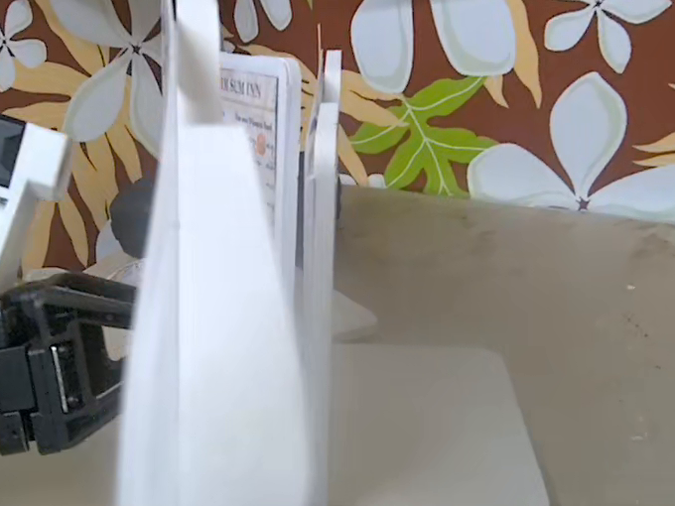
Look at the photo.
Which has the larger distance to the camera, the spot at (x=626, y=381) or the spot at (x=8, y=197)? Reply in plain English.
It's the spot at (x=626, y=381).
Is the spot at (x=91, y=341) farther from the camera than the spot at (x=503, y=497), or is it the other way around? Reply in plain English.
I think the spot at (x=503, y=497).
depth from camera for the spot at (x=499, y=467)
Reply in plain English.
Roughly 404 millimeters from the viewpoint.
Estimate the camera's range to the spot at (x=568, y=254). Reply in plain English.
The camera is 598 millimeters from the spot at (x=568, y=254).
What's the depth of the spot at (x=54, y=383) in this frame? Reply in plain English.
I'd estimate 273 millimeters.
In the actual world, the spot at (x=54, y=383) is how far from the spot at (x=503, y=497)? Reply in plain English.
Best guess: 249 millimeters.
